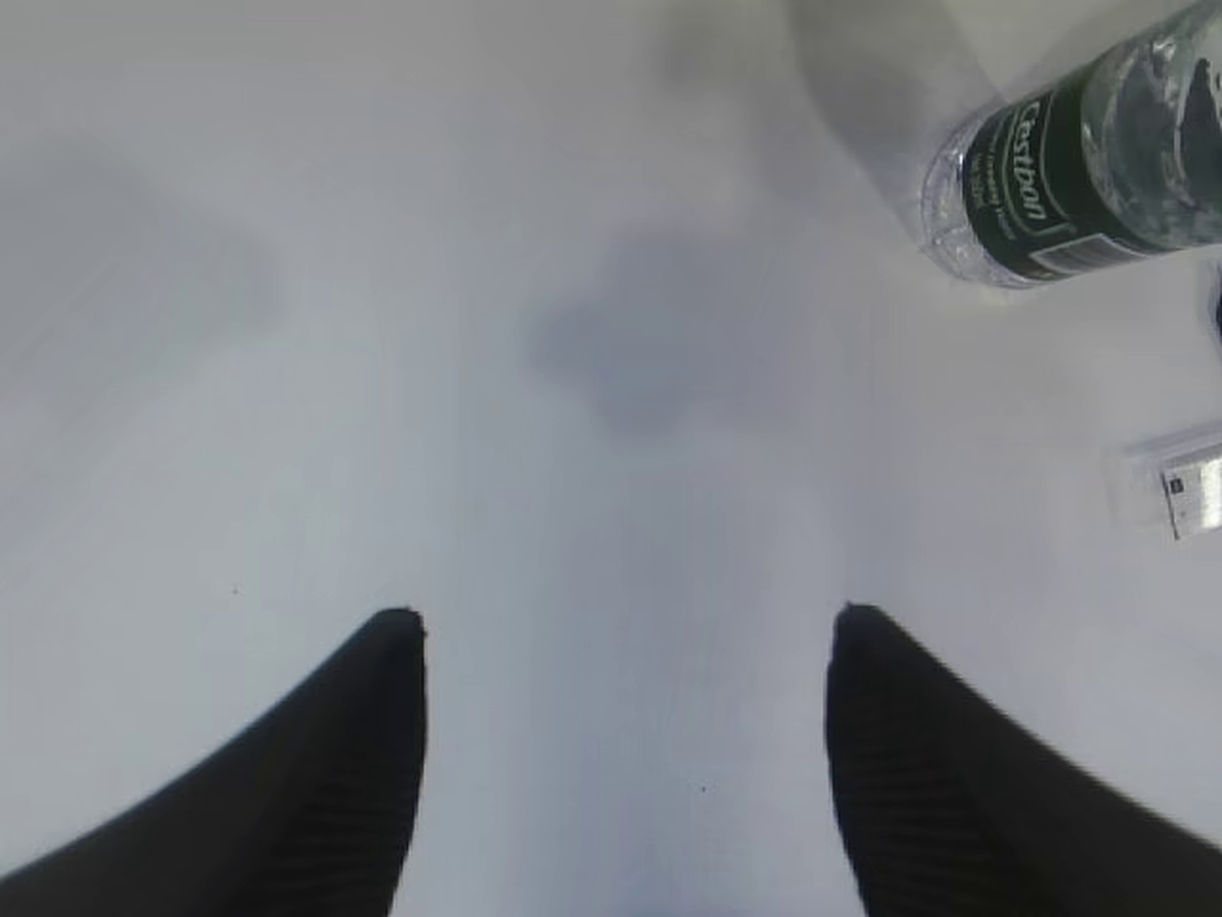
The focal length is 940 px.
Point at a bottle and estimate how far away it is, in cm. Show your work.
Pixel: (1096, 172)
Endpoints: (1063, 79), (1108, 265)
Apparent size = √((1108 − 1063)² + (265 − 79)²) = 191 px
Actual size ≈ 5.2 cm
Distance = focal length × actual size ÷ apparent size = 940 × 5.2 ÷ 191 = 25.6 cm
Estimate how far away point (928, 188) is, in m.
0.31
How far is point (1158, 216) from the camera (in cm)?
23.4
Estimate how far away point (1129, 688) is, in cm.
33.1
